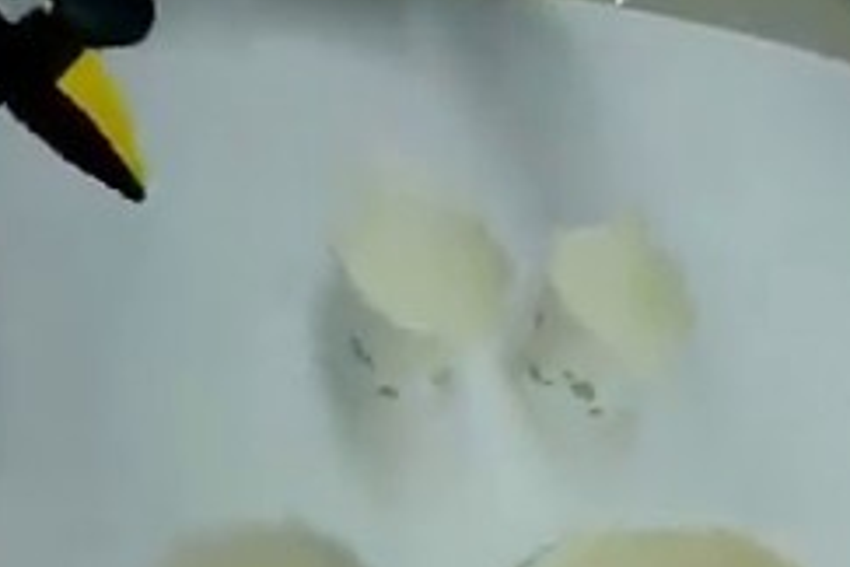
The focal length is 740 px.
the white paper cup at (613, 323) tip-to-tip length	9.5 cm
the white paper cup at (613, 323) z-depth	30.5 cm
